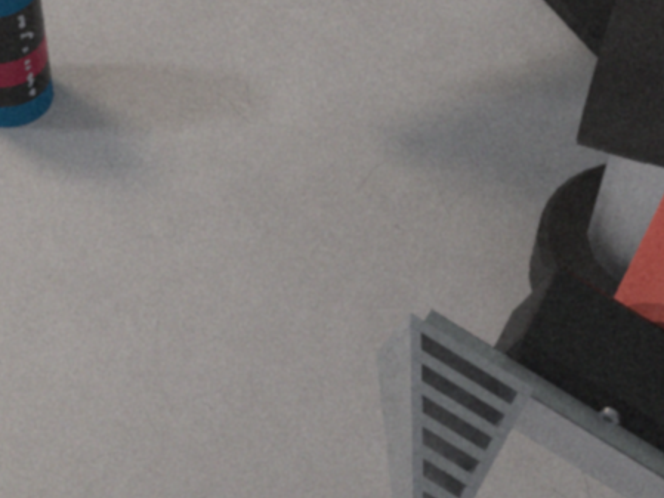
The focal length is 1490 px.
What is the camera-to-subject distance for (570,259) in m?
0.676

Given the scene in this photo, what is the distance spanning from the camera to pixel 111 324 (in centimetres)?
68.4

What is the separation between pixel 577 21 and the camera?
2.672ft

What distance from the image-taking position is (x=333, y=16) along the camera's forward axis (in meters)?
0.821

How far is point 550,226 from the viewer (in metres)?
0.688

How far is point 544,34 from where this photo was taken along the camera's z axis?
820 mm

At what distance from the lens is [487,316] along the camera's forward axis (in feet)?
2.287

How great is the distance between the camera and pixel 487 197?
0.744 meters
